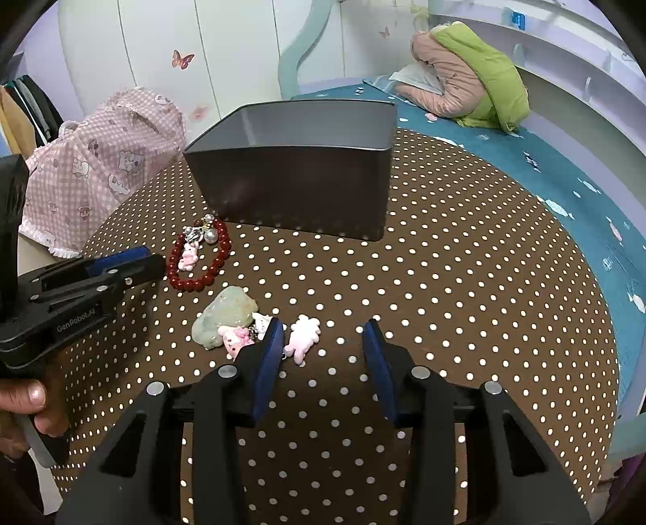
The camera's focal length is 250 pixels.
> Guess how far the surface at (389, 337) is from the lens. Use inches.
5.0 in
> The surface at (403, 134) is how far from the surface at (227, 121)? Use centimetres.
20.6 cm
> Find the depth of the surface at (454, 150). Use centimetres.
24.2 cm
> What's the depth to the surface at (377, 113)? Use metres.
0.154 m
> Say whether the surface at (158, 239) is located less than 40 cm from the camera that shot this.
Yes
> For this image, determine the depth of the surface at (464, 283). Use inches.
5.6 in
